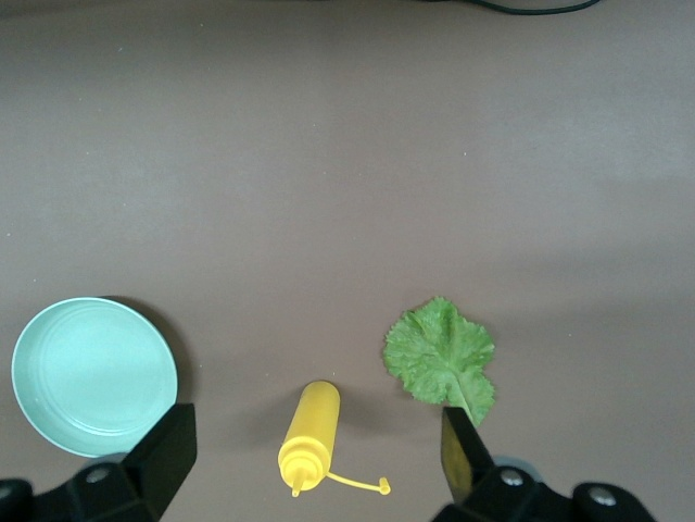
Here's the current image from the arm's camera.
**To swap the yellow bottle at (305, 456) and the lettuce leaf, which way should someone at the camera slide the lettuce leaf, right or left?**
left

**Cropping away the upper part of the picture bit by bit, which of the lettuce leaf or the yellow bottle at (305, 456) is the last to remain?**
the yellow bottle

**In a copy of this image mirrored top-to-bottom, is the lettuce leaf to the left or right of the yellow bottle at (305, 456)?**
right

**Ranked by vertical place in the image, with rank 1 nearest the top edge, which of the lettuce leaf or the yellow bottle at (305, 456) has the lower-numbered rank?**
the lettuce leaf

